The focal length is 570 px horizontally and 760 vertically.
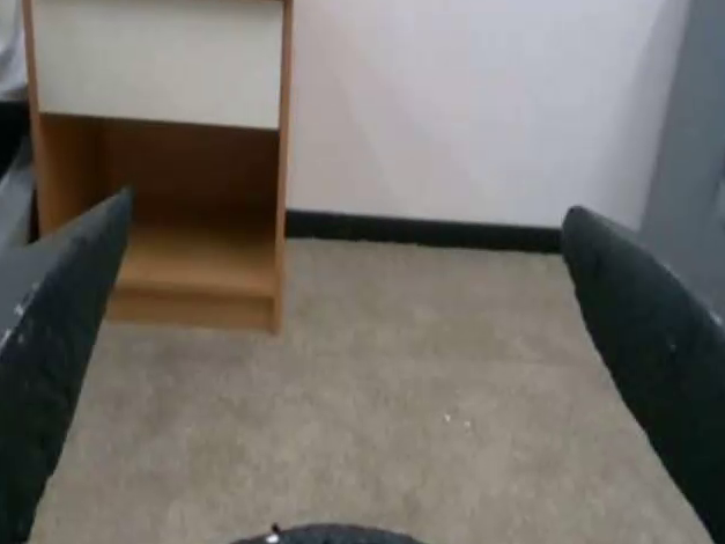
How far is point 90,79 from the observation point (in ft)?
2.565

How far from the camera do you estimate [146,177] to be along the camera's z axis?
1.122m

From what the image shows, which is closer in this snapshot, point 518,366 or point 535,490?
point 535,490

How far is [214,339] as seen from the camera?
925mm

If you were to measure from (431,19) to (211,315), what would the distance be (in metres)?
0.633

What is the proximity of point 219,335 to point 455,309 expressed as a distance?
1.458 ft

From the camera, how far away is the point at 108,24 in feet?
2.497

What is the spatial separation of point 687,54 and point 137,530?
1.218 meters

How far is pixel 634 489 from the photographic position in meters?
0.809

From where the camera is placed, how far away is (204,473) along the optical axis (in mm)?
710

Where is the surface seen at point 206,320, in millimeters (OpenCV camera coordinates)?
(-266, 60, 945)

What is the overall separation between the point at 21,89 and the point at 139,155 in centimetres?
29.9

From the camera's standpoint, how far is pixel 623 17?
1.195m

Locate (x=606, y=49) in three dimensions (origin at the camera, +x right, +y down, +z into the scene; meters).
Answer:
(0.507, -0.351, 1.211)

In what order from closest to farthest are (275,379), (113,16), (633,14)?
1. (113,16)
2. (275,379)
3. (633,14)

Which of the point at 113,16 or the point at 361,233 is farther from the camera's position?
the point at 361,233

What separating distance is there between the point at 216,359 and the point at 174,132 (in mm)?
408

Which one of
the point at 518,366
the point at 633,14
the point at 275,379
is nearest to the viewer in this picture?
the point at 275,379

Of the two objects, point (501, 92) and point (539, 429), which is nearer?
point (539, 429)

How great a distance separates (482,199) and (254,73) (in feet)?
2.094

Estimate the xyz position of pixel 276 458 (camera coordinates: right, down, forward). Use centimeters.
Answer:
(-11.4, 18.4, 75.0)

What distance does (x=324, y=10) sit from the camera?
3.690 ft

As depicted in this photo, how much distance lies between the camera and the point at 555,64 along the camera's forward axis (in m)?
1.210
